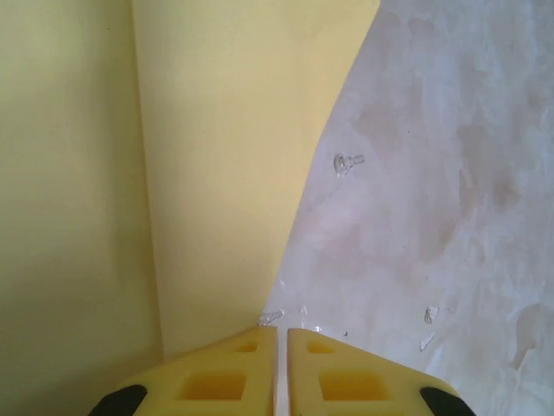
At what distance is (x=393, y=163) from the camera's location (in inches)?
5.27

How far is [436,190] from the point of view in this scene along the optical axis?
0.497ft

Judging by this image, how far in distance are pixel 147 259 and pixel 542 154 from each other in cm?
23.9

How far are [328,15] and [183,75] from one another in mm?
54

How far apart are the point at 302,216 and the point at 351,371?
0.045 meters

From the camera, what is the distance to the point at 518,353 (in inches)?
7.90

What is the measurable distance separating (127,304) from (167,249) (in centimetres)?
1.3

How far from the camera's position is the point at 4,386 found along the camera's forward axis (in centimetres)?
6.5

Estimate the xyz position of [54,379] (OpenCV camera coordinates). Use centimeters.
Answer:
(-3.9, 3.0, 6.9)

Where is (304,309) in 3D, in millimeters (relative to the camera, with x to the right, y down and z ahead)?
(7, 27, 107)

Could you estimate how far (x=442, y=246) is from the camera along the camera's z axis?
154 millimetres

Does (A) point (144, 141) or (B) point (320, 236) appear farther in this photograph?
(B) point (320, 236)

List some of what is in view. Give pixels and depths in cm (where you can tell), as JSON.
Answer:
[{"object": "marbled counter", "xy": [456, 159], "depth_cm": 16.2}, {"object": "small clear scrap", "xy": [346, 164]}, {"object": "paper plane", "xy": [216, 139], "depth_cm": 9.0}]

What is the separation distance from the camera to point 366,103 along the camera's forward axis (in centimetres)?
12.5

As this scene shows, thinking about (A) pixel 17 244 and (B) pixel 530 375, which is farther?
(B) pixel 530 375

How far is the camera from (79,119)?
0.072 m

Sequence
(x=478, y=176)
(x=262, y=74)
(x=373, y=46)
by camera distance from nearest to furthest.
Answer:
(x=262, y=74), (x=373, y=46), (x=478, y=176)

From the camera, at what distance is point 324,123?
11.3 cm
